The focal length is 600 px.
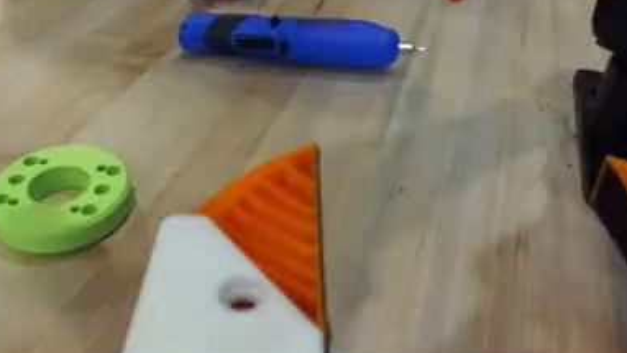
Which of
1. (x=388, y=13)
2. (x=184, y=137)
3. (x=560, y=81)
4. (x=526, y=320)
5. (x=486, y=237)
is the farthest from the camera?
(x=388, y=13)

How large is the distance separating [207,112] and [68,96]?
0.393 ft

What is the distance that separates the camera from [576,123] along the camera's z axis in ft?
1.662

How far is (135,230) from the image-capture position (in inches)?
15.29

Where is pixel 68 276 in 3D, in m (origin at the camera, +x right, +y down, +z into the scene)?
(-0.145, 0.059, 0.357)

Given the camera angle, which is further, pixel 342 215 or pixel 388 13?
pixel 388 13

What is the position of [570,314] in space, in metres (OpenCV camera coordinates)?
(0.151, 0.081, 0.355)

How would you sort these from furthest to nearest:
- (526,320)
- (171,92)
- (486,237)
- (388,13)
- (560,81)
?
(388,13)
(560,81)
(171,92)
(486,237)
(526,320)

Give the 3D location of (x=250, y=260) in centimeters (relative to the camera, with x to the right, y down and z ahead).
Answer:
(-1.5, 2.0, 14.5)

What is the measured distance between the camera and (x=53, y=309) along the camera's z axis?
33.8 cm

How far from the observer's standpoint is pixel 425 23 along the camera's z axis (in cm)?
65.1

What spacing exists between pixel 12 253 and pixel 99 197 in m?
0.060

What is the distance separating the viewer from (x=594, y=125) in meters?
0.469

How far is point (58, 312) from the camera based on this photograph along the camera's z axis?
33.7 cm

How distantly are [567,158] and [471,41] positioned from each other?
0.662 feet

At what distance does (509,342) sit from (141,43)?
0.433 metres

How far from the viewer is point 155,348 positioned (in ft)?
0.394

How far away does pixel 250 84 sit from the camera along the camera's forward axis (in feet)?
1.751

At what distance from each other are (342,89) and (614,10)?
226 millimetres

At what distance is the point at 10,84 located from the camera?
1.683 feet

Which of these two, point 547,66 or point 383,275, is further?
point 547,66

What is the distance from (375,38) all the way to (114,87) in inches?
9.22

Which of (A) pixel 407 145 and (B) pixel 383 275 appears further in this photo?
(A) pixel 407 145
